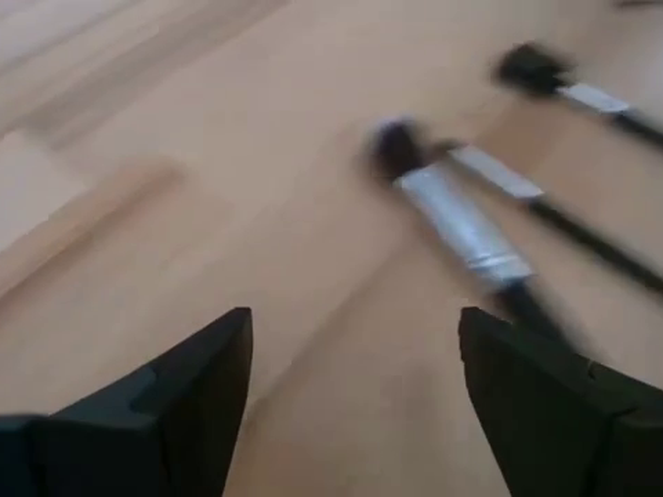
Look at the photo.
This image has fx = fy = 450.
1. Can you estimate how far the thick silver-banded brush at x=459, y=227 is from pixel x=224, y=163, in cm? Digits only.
8.5
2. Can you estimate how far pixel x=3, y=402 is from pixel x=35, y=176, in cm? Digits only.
7.6
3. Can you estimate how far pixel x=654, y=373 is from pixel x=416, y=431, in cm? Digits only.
7.5
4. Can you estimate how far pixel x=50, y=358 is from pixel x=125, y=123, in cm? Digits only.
8.8
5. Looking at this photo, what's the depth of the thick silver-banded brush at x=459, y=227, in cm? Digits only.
15.3
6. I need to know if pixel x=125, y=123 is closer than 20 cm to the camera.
Yes.
